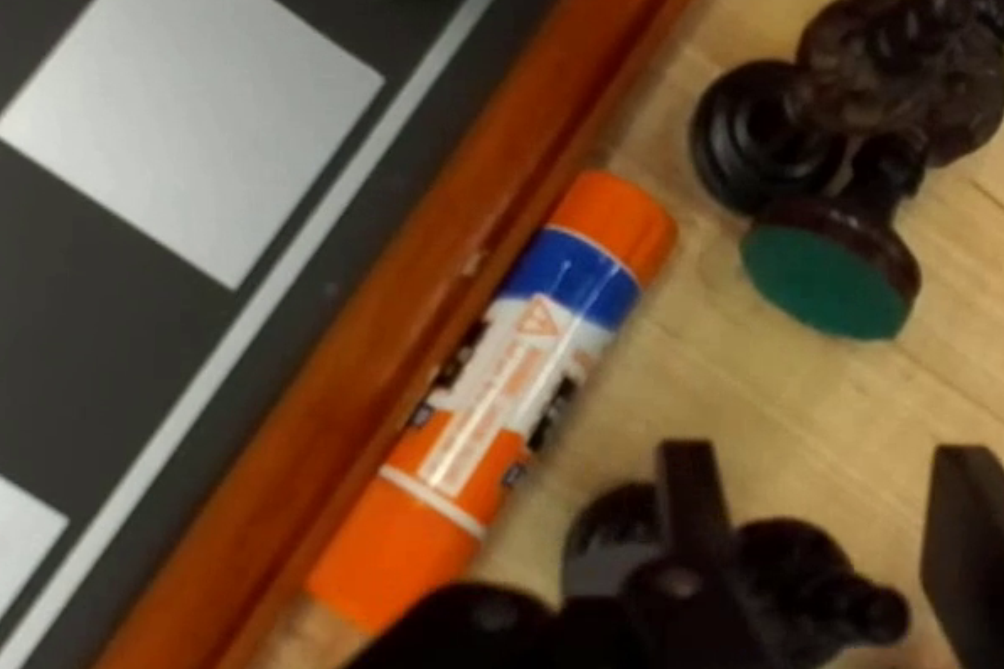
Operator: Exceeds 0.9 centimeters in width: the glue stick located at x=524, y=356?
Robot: Yes
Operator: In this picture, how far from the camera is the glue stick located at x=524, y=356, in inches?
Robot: 7.6
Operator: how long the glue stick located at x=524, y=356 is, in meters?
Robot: 0.081
